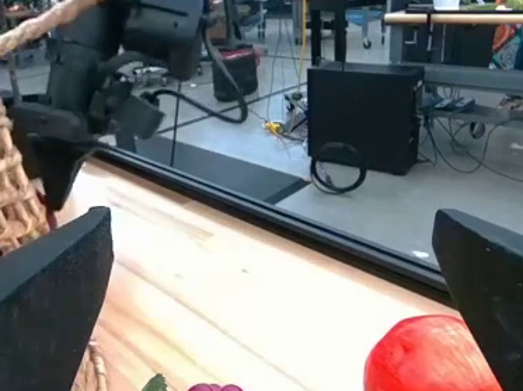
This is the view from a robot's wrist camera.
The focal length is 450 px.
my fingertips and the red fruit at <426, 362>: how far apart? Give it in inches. ~6.5in
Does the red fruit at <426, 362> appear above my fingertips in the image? no
